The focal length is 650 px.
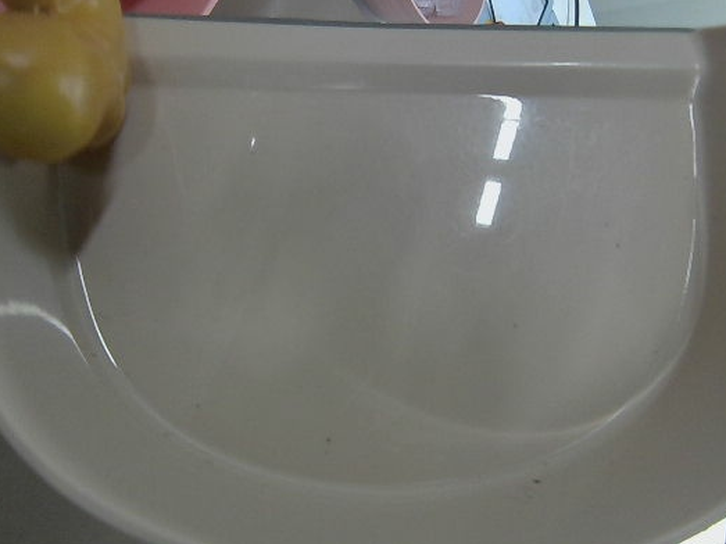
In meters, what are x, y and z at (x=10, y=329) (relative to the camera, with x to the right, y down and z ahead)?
(-0.098, 0.016, 0.181)

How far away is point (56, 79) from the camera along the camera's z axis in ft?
0.545

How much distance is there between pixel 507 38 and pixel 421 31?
0.093 ft

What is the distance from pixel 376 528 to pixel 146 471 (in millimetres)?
65

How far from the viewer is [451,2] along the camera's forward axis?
2.276 ft

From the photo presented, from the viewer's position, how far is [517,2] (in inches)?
37.91

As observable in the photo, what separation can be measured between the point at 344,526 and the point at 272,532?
21 mm

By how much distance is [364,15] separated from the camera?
0.630 m

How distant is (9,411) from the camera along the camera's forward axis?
0.541ft

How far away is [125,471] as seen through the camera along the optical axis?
0.174 meters

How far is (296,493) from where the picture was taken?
19.0cm

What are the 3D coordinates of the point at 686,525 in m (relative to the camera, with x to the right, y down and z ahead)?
(0.085, 0.067, 0.170)

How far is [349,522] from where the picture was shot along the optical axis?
0.591ft

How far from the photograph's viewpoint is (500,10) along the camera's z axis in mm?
920

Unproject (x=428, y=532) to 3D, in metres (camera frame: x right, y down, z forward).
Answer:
(0.018, 0.071, 0.179)
